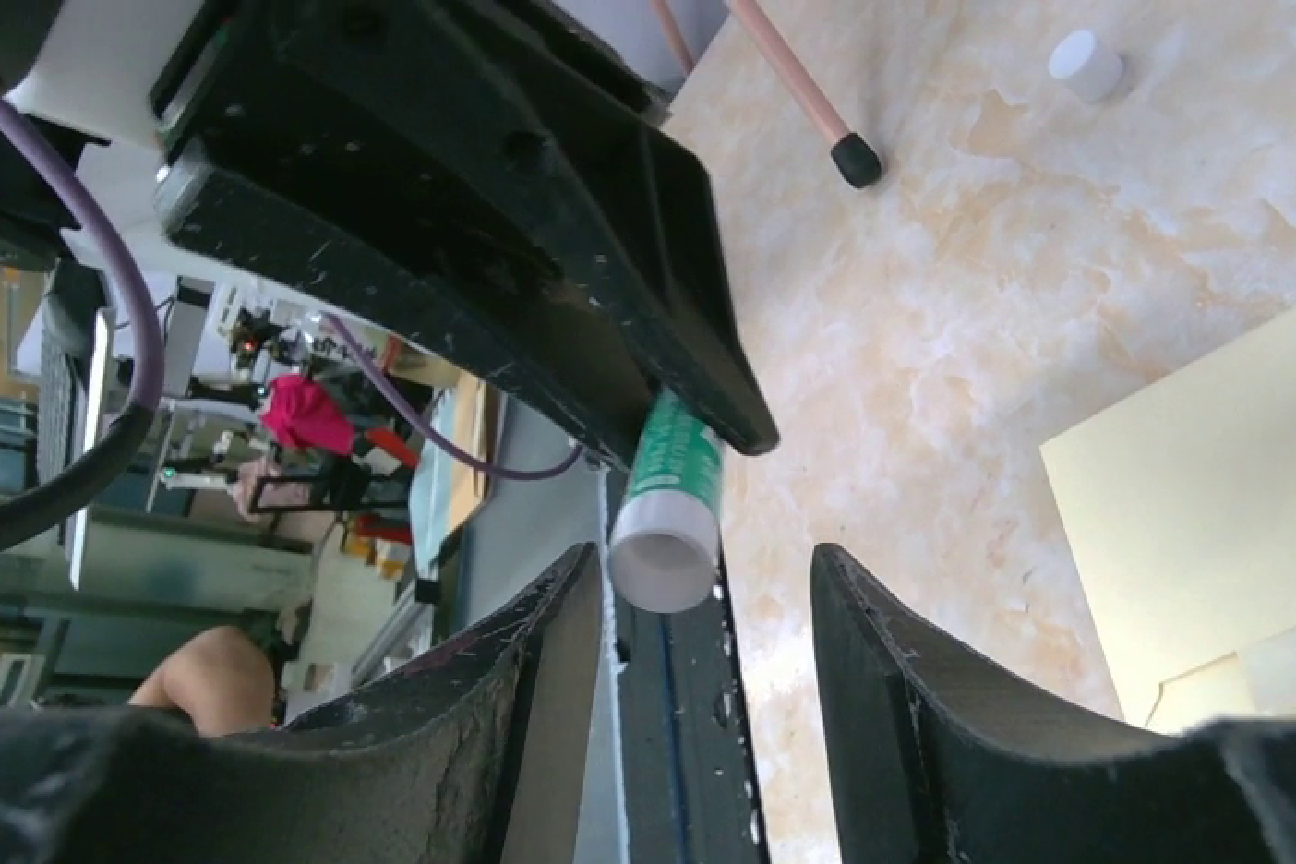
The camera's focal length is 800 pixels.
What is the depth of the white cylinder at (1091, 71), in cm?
31.8
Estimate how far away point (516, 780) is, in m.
0.076
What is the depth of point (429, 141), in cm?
14.3
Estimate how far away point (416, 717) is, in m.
0.072
